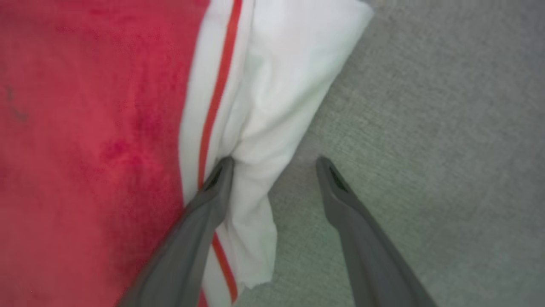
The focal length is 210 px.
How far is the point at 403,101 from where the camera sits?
0.09 meters

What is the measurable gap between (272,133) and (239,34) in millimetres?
40

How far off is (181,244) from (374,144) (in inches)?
3.45

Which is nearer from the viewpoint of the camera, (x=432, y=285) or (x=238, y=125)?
(x=238, y=125)

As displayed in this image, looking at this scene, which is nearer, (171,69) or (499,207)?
(171,69)

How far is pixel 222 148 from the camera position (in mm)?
92

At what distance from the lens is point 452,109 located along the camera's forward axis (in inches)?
3.67

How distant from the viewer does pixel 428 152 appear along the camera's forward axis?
97 mm

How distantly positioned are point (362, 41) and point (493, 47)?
0.06 m

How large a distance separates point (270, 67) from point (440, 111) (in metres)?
0.08

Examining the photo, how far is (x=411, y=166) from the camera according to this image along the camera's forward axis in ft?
0.32

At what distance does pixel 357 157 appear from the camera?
9.6 centimetres

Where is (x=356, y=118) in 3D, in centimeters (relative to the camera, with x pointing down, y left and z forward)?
(-1.5, -3.8, 9.2)

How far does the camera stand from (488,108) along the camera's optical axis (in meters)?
0.09

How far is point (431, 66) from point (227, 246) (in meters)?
0.12

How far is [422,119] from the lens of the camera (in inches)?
3.68

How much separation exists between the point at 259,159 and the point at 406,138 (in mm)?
69

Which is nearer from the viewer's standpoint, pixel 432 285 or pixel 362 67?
pixel 362 67

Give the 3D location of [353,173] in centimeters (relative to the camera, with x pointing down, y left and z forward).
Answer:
(1.0, -3.8, 9.7)

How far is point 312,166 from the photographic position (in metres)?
0.10

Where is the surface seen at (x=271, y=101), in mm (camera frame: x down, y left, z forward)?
(-20, 0, 83)
